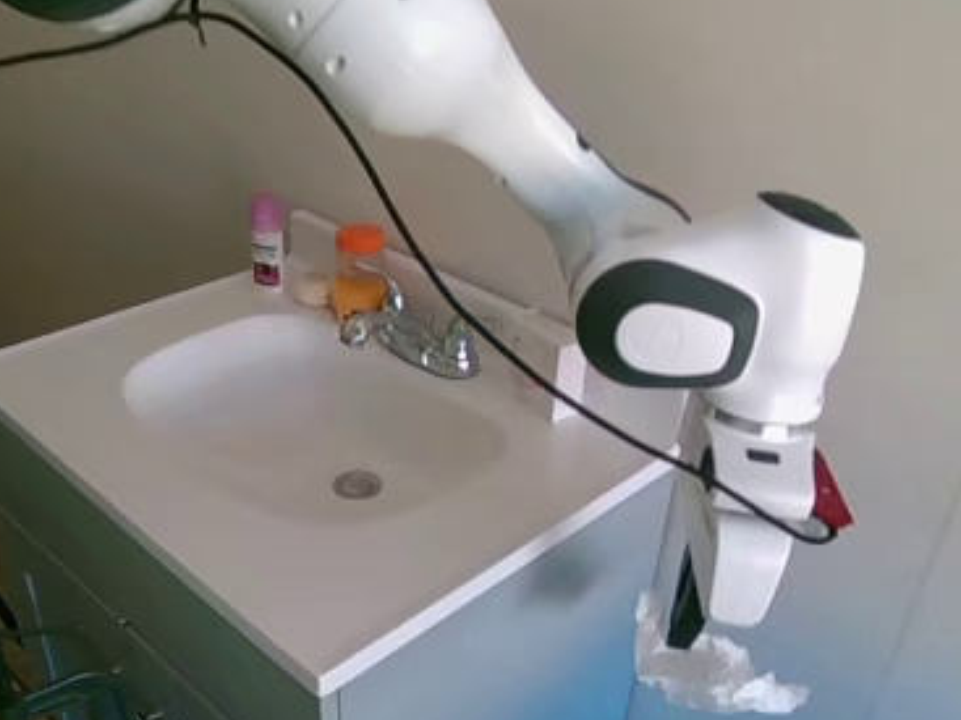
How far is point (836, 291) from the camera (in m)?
0.621
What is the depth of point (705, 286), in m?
0.610
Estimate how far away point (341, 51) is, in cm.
53.5
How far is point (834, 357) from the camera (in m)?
0.647
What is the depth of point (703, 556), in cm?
69.8
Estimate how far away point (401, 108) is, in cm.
55.7
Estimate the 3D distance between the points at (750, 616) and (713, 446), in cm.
11.2
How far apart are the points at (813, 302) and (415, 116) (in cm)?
26.2
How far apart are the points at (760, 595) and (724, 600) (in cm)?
2.3
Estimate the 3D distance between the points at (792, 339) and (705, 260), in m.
0.074
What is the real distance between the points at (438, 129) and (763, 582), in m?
0.342
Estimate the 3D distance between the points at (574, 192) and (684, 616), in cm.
32.2
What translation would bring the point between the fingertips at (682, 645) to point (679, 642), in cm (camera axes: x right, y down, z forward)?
-0.5, -0.4, -1.1
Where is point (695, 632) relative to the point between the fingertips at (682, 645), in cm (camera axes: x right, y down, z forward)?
0.5, -1.4, -2.0
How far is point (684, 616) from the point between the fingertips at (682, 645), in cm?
4.0
